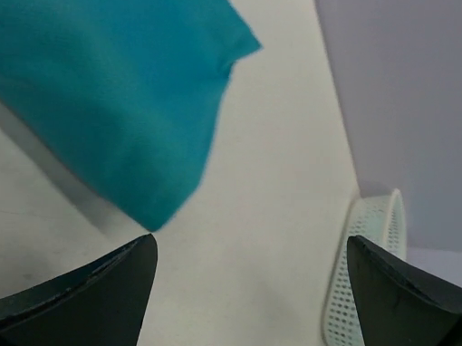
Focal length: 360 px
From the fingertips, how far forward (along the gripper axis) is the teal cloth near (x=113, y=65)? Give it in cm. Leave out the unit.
6.6
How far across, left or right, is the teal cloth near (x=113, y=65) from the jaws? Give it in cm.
left by 6.4
